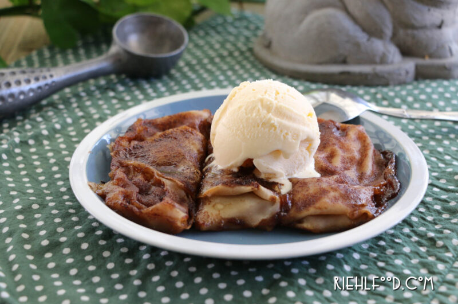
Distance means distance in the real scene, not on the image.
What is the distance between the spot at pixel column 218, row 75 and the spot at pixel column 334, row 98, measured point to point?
14.6 cm
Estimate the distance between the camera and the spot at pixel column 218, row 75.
59.7 cm
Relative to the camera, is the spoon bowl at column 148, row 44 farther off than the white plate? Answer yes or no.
Yes
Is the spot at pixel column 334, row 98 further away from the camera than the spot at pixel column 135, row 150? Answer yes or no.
Yes
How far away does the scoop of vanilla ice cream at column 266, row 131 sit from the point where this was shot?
37.0 cm
